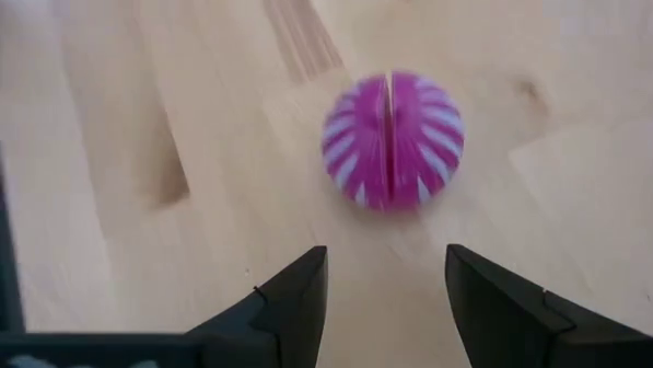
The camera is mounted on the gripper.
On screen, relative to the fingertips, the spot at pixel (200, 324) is lower.
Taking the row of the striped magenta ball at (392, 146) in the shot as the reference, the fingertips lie below it.
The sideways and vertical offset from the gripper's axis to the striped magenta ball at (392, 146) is 0.1 inches to the right and 1.2 inches up.
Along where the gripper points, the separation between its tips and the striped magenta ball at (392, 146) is 1.0 inches.
